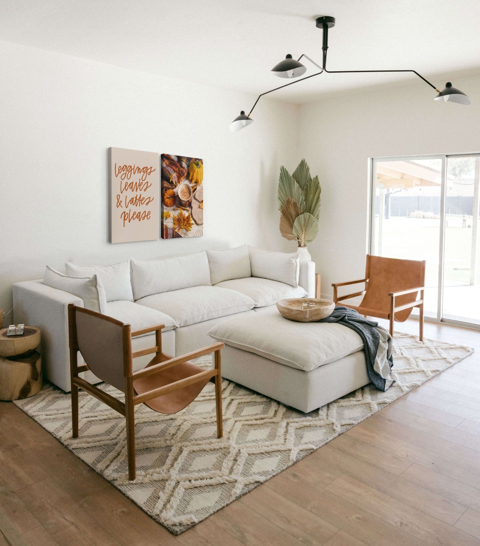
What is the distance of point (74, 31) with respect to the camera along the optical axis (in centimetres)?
342

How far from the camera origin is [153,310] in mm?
3811

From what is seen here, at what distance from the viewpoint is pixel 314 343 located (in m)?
2.97

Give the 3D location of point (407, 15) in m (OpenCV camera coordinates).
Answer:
(1.13, -1.74, 3.14)

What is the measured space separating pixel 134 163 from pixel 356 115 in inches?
111

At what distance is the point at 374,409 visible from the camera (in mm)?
3031

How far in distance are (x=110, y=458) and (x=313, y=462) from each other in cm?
106

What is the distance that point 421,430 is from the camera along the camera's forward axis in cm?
279

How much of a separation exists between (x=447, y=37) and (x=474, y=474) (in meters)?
3.11

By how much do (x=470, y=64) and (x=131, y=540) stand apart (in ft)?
15.3

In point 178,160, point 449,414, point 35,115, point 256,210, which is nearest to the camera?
point 449,414

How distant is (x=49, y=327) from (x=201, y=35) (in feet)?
7.97

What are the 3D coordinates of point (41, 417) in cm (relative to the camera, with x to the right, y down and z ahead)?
(-123, 90, 289)

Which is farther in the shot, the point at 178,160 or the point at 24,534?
the point at 178,160

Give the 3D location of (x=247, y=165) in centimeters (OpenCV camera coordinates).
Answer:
(9, -132, 568)

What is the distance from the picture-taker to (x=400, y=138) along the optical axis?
5324 millimetres

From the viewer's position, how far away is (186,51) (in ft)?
12.8

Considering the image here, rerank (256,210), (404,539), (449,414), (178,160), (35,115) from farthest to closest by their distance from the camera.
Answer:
(256,210)
(178,160)
(35,115)
(449,414)
(404,539)

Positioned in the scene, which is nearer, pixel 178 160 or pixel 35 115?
pixel 35 115

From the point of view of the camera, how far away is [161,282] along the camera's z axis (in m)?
4.35

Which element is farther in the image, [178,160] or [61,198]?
[178,160]

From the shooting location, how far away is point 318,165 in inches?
242

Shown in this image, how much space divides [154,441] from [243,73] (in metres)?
3.53
